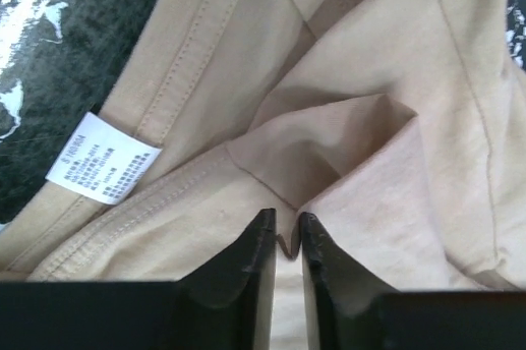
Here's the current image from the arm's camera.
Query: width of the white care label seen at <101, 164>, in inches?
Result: 1.1
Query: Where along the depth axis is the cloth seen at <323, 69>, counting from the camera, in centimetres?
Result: 15.4
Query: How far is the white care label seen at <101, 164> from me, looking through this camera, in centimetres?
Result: 14.8
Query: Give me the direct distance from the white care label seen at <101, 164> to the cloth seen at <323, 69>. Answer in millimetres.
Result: 91
